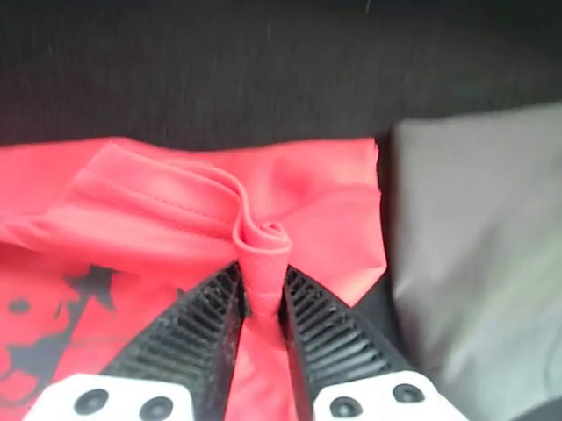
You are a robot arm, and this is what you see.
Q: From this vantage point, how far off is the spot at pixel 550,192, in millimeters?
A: Estimated at 228 millimeters.
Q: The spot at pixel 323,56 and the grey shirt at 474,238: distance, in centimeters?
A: That's roughly 13.3 centimeters.
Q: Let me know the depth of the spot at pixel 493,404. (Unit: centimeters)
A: Depth: 20.1 centimeters.
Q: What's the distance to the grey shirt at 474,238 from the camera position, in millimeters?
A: I'd estimate 218 millimeters.
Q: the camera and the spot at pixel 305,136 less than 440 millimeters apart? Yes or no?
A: yes
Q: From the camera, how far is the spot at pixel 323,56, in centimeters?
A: Roughly 23.3 centimeters from the viewpoint.
